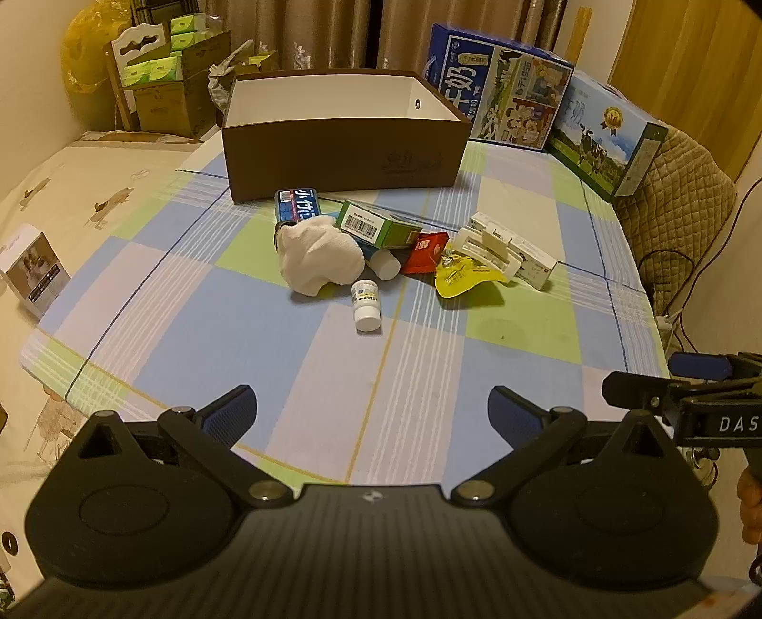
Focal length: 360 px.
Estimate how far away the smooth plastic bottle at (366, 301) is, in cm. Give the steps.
Physical size ~ 5.3 cm
Endpoints: (364, 279), (369, 332)
Size in pixels = sqrt((369 - 364)**2 + (332 - 279)**2) = 53 px
Depth = focal length * physical size / size in pixels = 360 * 5.3 / 53 = 36.0 cm
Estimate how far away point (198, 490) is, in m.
0.055
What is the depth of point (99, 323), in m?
0.310
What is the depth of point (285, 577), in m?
0.039
